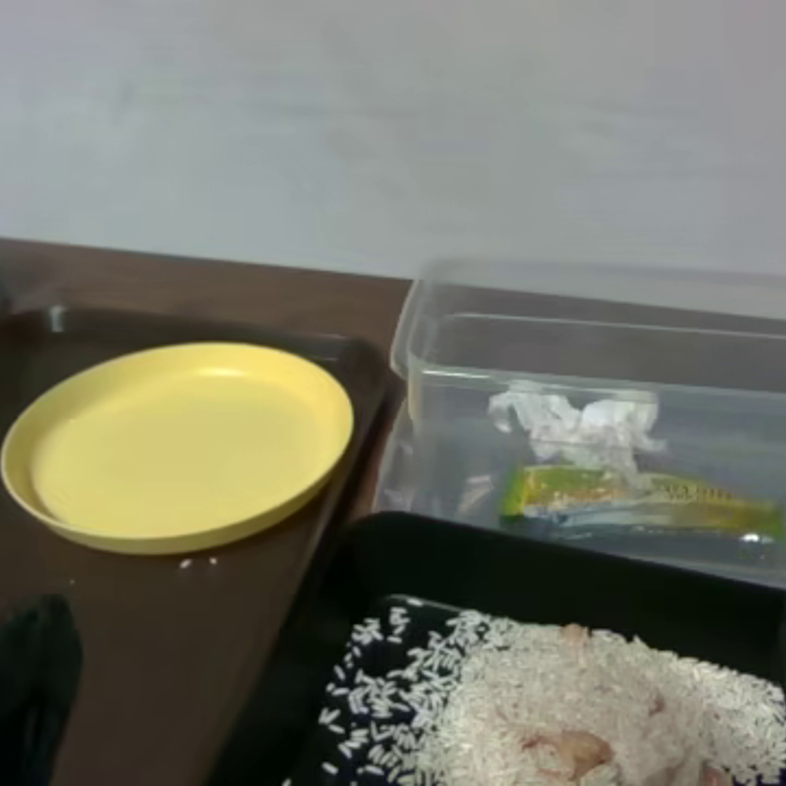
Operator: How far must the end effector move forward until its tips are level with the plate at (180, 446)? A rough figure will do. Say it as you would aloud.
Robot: twenty-eight centimetres
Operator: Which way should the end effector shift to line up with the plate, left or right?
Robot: left
